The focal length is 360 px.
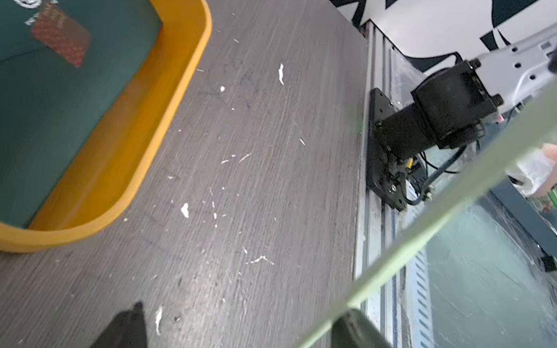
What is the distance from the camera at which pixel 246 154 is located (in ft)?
1.161

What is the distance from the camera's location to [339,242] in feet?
1.321

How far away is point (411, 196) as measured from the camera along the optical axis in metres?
0.537

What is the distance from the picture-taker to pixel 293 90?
455 mm

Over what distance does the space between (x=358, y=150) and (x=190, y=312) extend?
32.3cm

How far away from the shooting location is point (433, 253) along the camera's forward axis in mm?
526

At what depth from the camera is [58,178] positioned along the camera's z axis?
0.659ft

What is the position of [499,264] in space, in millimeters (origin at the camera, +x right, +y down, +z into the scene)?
(351, 131, 662)

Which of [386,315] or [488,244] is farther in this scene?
[488,244]

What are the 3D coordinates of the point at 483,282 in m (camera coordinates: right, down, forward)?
(0.289, 0.142, 0.590)

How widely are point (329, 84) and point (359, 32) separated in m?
0.225

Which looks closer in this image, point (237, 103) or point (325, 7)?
point (237, 103)

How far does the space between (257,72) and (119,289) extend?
274 millimetres

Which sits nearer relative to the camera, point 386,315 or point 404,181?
point 386,315

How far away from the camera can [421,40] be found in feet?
2.417

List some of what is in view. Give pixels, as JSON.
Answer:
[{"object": "mustard-yellow plastic tub", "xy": [180, 64]}]

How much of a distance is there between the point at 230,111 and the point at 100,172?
155mm

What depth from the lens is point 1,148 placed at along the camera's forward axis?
169 millimetres
